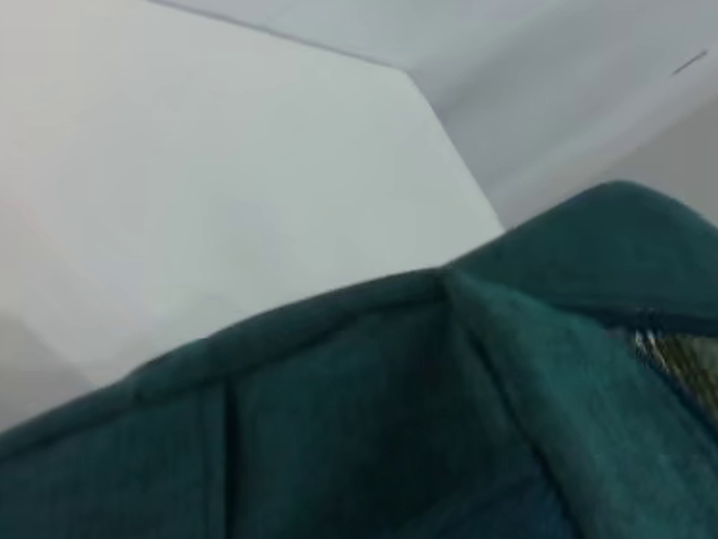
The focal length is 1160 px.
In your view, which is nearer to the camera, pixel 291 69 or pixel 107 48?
pixel 107 48

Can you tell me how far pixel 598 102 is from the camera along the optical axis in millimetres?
1168

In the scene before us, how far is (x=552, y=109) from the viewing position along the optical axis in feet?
3.63

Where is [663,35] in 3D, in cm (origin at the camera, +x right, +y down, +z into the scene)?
(27.4, -21.0, 105.5)

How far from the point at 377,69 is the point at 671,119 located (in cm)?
73.0

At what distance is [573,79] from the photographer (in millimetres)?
1052

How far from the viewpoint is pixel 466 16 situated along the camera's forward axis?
30.75 inches

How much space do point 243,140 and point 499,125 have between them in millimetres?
531

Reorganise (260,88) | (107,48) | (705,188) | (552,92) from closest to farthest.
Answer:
(107,48) < (260,88) < (552,92) < (705,188)

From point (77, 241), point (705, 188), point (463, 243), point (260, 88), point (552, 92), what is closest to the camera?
point (77, 241)

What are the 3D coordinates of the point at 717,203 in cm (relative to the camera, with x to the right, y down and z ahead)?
(45.0, -8.3, 146.6)

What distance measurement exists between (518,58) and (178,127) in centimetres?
45.2

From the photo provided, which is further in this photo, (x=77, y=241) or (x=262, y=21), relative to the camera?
(x=262, y=21)

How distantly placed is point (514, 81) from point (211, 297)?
55.2 centimetres

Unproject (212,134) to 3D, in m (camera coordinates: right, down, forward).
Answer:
(-0.069, -0.063, 0.552)

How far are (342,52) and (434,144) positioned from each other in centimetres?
10.9

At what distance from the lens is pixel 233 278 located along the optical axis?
0.50m

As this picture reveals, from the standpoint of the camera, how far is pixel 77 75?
48.3cm

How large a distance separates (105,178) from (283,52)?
23.7 cm

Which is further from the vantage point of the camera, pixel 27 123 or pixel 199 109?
pixel 199 109

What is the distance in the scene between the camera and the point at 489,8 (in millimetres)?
791

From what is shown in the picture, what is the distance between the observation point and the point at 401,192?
28.27 inches

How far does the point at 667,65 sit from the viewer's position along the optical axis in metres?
1.17
